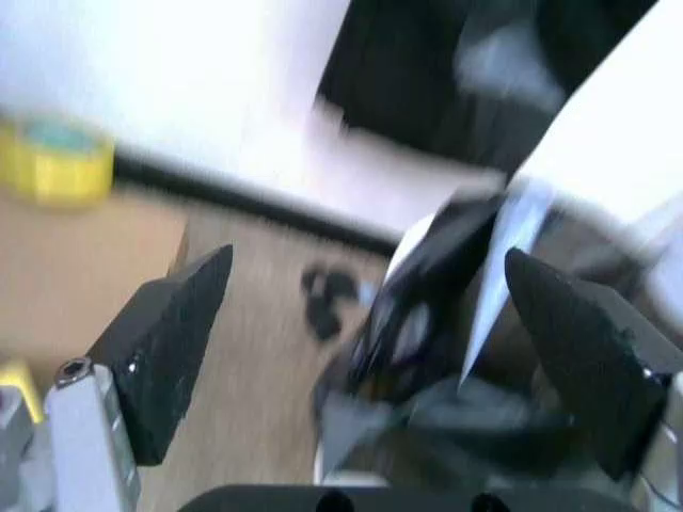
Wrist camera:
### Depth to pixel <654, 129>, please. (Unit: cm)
55.5 cm.

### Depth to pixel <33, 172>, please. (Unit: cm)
41.2 cm.

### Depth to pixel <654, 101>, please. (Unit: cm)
52.7 cm.

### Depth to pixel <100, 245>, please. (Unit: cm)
42.9 cm.

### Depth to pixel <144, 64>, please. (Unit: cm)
45.7 cm.

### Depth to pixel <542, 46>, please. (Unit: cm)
42.4 cm.

